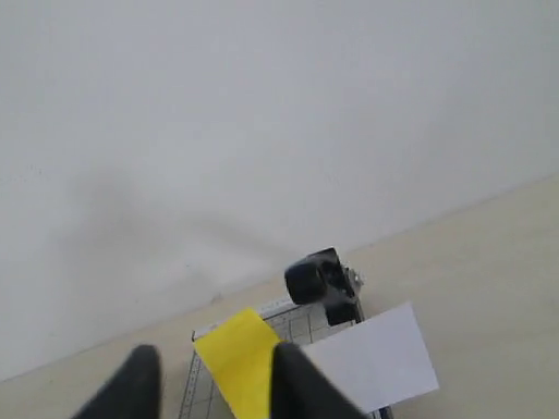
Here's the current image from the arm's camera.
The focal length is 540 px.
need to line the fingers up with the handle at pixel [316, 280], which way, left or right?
Looks like right.
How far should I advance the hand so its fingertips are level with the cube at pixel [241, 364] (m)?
That'd be 0.256 m.
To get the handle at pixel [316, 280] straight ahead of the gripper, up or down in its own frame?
It's down in the gripper's frame.
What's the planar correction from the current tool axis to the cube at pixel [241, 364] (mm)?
It's 22 mm right and 166 mm down in the gripper's frame.
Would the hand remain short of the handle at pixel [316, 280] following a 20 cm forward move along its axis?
No.
